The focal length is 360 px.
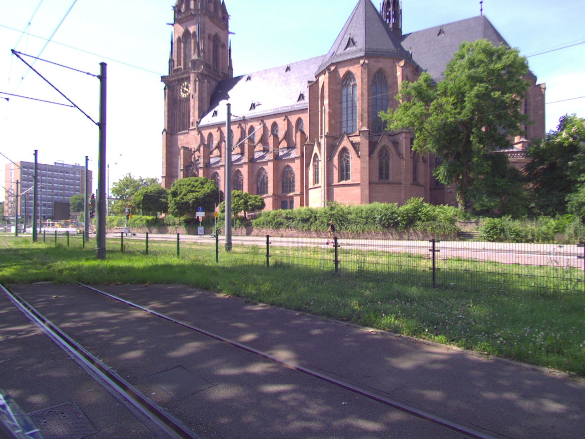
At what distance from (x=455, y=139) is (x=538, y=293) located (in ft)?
93.3

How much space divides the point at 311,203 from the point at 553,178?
2505cm

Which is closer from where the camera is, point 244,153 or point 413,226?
point 413,226

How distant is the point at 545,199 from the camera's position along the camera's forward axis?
30.5 metres

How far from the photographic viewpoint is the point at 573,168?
29399 millimetres

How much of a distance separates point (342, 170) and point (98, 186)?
1261 inches

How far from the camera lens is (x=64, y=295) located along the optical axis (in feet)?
25.9

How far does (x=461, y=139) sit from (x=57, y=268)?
32.1 m

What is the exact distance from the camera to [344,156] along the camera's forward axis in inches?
1671

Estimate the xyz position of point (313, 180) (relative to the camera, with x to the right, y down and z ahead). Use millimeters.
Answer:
(2737, -4829, 46324)

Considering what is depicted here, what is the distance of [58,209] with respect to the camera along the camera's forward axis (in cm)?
6529

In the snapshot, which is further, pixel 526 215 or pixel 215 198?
pixel 215 198

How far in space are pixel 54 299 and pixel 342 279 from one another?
6.24 m

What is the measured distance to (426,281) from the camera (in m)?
8.28

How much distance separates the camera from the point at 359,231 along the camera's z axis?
3379 centimetres

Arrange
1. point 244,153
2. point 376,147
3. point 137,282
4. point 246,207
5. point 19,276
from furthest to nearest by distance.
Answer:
point 244,153 → point 246,207 → point 376,147 → point 19,276 → point 137,282

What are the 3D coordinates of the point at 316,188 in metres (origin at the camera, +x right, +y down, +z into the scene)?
(2.92, -3.76, 45.31)

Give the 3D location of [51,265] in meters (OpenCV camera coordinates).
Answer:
(-8.53, 1.59, 12.90)

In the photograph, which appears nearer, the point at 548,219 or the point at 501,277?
the point at 501,277

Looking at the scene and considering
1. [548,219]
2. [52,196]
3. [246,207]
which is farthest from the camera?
[52,196]

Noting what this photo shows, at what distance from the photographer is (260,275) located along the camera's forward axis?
10.2 metres

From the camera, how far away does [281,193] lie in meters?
59.3

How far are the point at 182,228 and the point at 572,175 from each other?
45.7 metres
